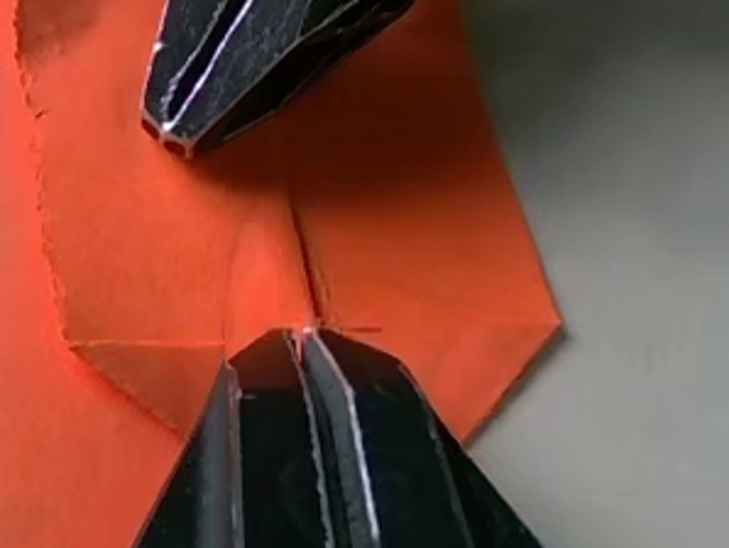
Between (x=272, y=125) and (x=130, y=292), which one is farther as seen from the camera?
(x=272, y=125)

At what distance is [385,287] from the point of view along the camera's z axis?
114mm

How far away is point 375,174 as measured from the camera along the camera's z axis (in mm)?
125

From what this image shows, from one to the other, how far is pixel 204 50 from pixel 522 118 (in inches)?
1.91

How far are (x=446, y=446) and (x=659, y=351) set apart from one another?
0.054 m

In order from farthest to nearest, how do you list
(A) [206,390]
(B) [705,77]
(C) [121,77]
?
(B) [705,77]
(C) [121,77]
(A) [206,390]

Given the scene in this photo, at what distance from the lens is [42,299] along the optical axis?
0.099 metres

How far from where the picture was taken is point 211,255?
0.357ft

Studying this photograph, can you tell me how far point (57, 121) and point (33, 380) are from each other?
0.036 meters

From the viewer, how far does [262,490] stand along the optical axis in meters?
0.069

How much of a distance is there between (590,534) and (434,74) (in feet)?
0.225

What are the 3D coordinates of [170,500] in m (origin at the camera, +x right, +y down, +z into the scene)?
(-0.016, 0.019, 0.078)

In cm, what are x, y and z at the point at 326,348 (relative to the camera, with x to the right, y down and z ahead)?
(-0.4, 0.7, 9.2)

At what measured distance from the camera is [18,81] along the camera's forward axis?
0.386 feet

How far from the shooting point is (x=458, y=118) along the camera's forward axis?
13.7 centimetres

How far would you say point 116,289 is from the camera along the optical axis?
10.2 centimetres

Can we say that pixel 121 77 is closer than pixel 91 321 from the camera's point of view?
No

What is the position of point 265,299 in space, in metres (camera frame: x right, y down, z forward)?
(-0.011, 0.003, 0.108)

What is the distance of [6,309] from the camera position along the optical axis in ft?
0.320

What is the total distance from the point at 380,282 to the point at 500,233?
19mm

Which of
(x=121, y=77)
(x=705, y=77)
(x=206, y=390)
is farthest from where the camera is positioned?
(x=705, y=77)

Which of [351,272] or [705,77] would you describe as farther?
[705,77]

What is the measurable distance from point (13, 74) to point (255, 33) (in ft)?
0.105
